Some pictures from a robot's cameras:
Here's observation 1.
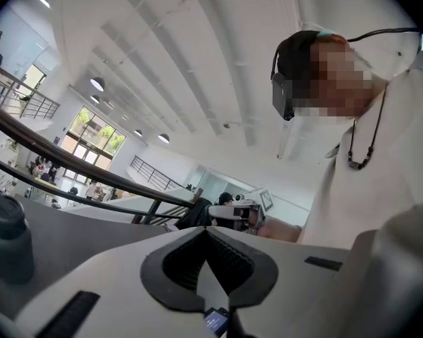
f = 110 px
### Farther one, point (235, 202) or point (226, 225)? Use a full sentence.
Of the pair point (235, 202) and point (226, 225), the one farther out is point (235, 202).

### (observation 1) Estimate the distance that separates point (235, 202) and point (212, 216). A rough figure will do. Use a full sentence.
The segment joining point (235, 202) and point (212, 216) has a length of 12 centimeters.

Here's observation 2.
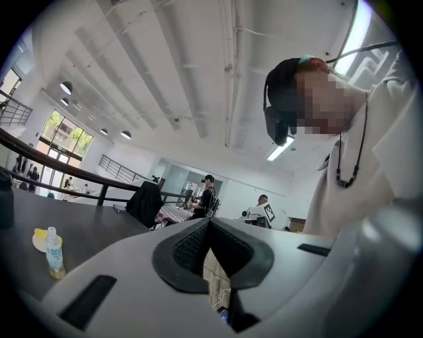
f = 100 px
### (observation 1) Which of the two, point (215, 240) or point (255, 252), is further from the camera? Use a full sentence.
Measured from the camera, the farther of point (215, 240) and point (255, 252) is point (215, 240).

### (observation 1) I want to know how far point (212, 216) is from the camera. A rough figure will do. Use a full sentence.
Point (212, 216) has a depth from the camera of 26 centimeters.

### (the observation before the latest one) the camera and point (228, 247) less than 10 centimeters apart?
Yes.

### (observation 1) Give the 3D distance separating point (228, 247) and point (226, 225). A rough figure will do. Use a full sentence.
A straight line from point (228, 247) to point (226, 225) would be 23 centimeters long.

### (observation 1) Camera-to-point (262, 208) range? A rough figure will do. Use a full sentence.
Measured from the camera, point (262, 208) is 28 centimeters away.

